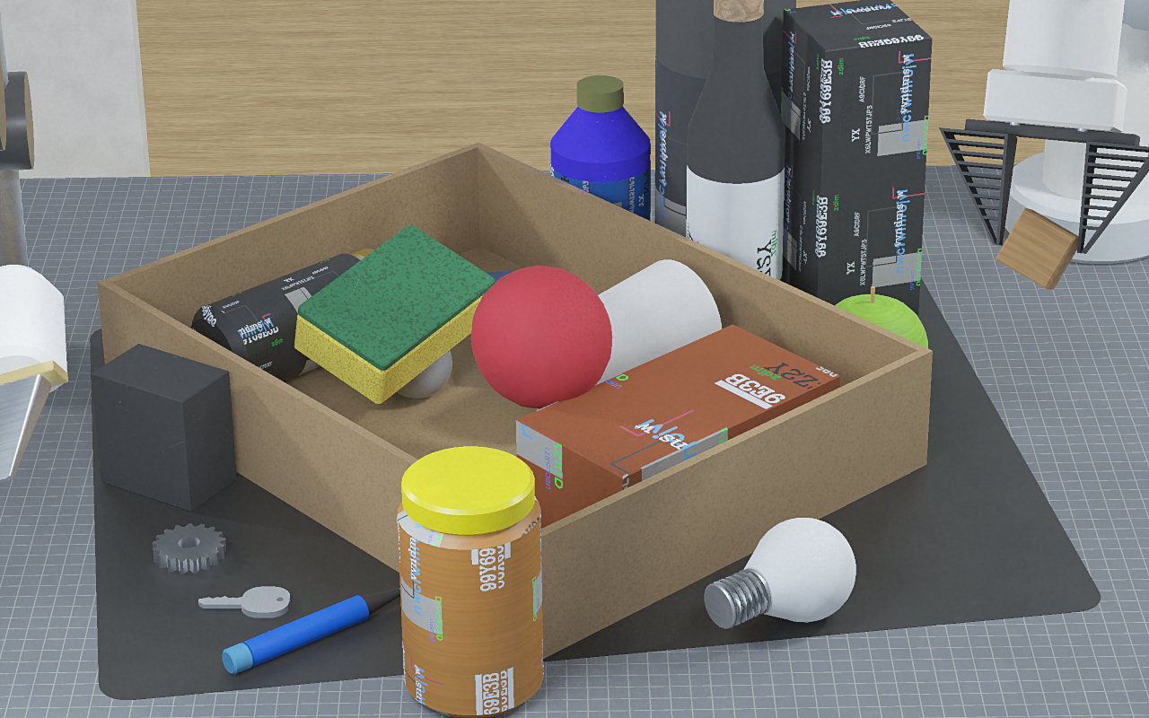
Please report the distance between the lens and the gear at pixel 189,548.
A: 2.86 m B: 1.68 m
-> B: 1.68 m
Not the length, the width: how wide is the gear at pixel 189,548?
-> 0.04 m
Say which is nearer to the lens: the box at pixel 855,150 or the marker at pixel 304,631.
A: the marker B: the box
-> A: the marker
